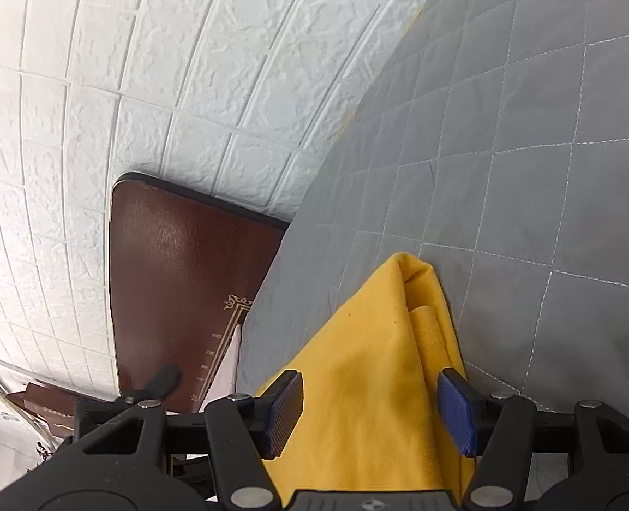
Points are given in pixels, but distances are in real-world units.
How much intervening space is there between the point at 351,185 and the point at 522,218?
0.651 ft

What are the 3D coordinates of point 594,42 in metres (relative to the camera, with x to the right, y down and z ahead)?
(0.091, -0.074, 0.099)

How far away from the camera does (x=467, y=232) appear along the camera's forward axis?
150 mm

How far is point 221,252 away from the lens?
0.545 meters

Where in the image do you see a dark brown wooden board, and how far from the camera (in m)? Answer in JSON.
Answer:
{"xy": [171, 277], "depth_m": 0.595}

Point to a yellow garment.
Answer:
[373, 386]

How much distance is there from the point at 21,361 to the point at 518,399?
1280mm

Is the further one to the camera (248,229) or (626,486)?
(248,229)

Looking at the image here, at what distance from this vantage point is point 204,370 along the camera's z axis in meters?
0.825

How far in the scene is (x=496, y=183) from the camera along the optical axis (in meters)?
0.139

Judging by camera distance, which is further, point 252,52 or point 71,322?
point 71,322

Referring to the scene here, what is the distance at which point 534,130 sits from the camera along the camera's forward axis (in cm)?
12.4

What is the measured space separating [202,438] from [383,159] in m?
0.217

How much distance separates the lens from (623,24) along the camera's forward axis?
0.087 m

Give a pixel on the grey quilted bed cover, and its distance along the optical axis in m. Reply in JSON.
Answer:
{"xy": [607, 189], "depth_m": 0.089}

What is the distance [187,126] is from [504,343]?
1.316ft

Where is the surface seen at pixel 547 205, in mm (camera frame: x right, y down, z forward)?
(71, -17, 111)

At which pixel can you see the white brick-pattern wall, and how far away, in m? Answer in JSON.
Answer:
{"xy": [117, 64], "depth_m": 0.358}

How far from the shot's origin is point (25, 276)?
0.649 meters

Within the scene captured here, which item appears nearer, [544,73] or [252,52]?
[544,73]

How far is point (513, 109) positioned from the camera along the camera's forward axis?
0.138 metres
